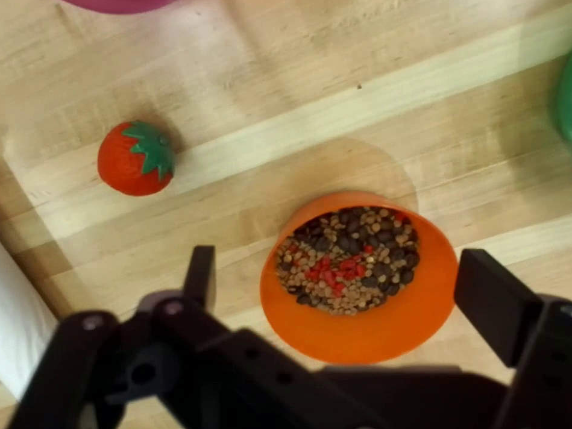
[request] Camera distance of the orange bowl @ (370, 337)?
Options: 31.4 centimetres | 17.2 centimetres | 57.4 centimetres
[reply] 31.4 centimetres
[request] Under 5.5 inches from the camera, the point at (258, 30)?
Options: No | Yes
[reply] No
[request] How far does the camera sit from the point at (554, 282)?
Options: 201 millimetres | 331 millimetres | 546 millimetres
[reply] 331 millimetres
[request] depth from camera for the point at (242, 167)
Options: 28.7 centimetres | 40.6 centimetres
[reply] 28.7 centimetres
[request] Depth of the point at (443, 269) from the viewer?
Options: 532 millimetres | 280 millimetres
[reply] 280 millimetres
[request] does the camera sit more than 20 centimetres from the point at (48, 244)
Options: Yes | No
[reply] Yes
